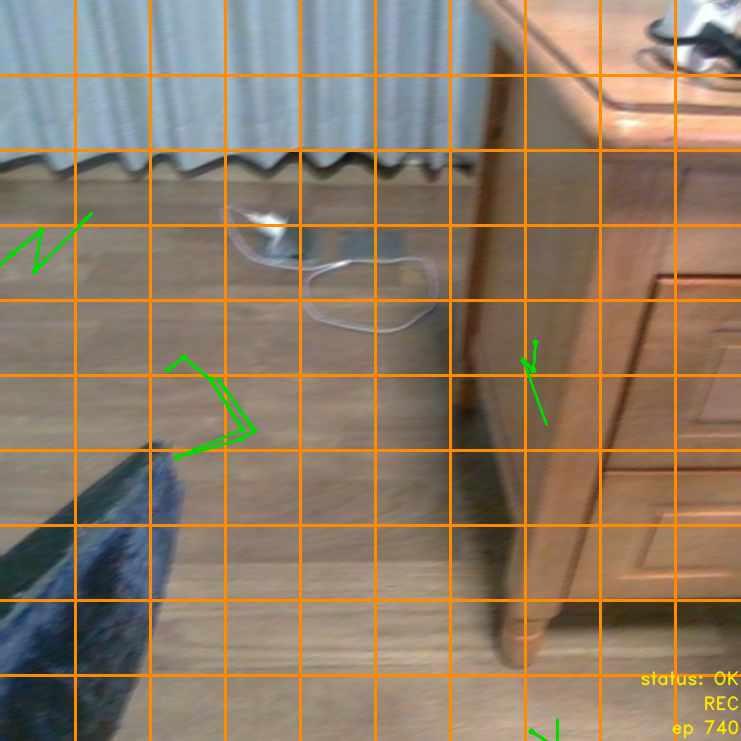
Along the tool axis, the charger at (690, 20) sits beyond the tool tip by 33.4 centimetres.
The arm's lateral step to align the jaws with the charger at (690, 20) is 15.6 centimetres to the right.
